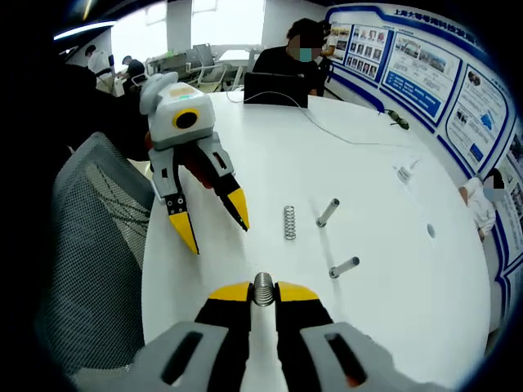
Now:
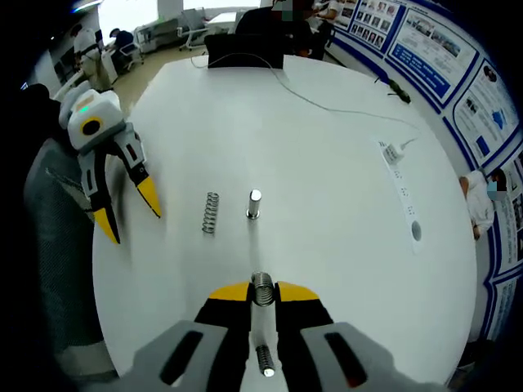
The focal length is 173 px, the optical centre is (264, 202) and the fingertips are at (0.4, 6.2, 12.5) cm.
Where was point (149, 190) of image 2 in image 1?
[240, 202]
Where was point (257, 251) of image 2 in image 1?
[330, 252]
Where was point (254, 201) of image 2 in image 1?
[335, 206]
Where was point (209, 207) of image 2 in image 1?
[288, 218]
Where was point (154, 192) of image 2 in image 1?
[244, 204]
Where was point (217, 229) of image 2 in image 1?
[296, 236]
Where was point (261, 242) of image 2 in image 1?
[331, 244]
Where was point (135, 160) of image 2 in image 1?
[224, 169]
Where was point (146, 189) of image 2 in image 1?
[237, 200]
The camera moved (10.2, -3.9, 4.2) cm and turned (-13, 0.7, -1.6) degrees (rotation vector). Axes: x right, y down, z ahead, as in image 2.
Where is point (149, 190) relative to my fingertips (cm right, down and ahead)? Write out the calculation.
Same point in image 1: (240, 202)
Lens distortion: too large to triangulate
Depth by eye ≈ 16.9 cm
Right of the camera ≈ -13.4 cm
Down from the camera ≈ -1.3 cm
Offset = (right, down, depth) − fingertips = (-13.4, -1.3, 16.9) − (0.4, 6.2, 12.5) = (-13.8, -7.5, 4.4) cm
If I closed now, would that point be between the fingertips? no
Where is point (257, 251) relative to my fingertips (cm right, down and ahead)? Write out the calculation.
Same point in image 1: (330, 252)
Lens distortion: too large to triangulate
Depth by eye ≈ 20.6 cm
Right of the camera ≈ -0.8 cm
Down from the camera ≈ 6.1 cm
Offset = (right, down, depth) − fingertips = (-0.8, 6.1, 20.6) − (0.4, 6.2, 12.5) = (-1.2, -0.1, 8.1) cm
If I closed now, would that point be between the fingertips? no
